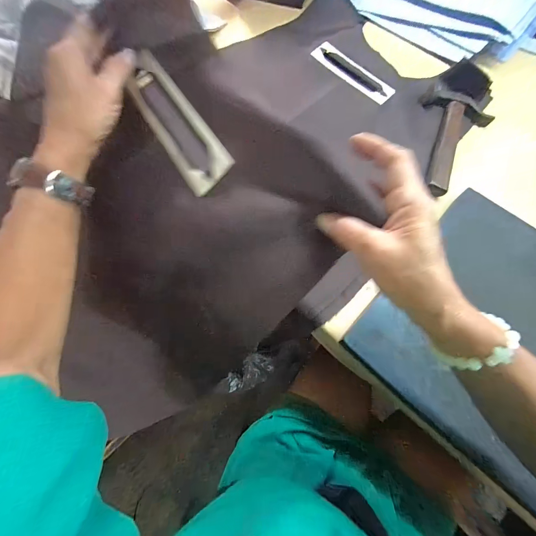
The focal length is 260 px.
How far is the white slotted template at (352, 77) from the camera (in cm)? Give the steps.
Endpoints: (316, 47), (388, 99)
True size: about 15.1 cm
Apparent size = sqrt((388 - 316)^2 + (99 - 47)^2) = 89 px
Distance from the camera = focal length * true size / apparent size = 260 * 15.1 / 89 = 44.1 cm
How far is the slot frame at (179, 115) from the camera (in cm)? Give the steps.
Endpoints: (136, 53), (227, 172)
True size: about 13.8 cm
Apparent size = sqrt((227 - 136)^2 + (172 - 53)^2) = 150 px
Distance from the camera = focal length * true size / apparent size = 260 * 13.8 / 150 = 23.9 cm
